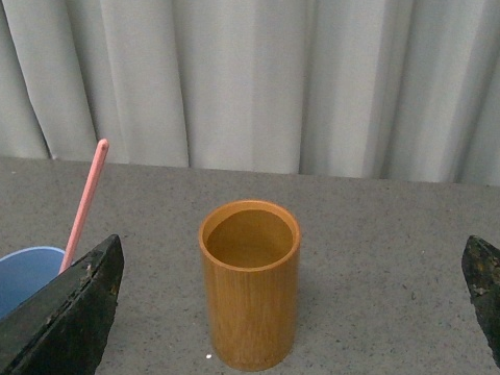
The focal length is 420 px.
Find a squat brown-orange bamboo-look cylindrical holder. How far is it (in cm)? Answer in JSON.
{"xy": [248, 284], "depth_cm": 30.9}
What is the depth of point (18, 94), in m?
0.61
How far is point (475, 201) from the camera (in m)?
0.57
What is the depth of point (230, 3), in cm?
50.8
